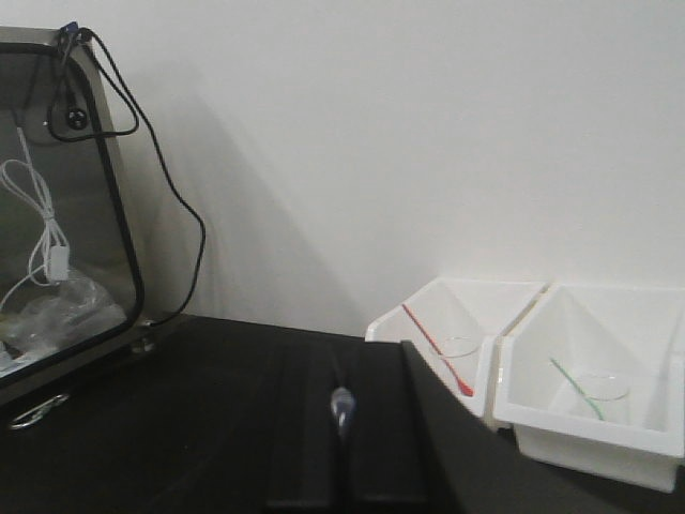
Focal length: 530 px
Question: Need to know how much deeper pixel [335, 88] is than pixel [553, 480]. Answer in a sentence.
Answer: Measured from the camera, pixel [335, 88] sits behind pixel [553, 480] by 70.8 cm.

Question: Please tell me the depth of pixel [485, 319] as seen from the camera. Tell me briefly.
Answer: Pixel [485, 319] is at a depth of 70.9 cm.

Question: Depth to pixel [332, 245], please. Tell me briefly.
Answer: The camera depth at pixel [332, 245] is 85.9 cm.

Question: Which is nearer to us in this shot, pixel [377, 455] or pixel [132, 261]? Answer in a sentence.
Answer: Between pixel [377, 455] and pixel [132, 261], the lens is nearest to pixel [377, 455].

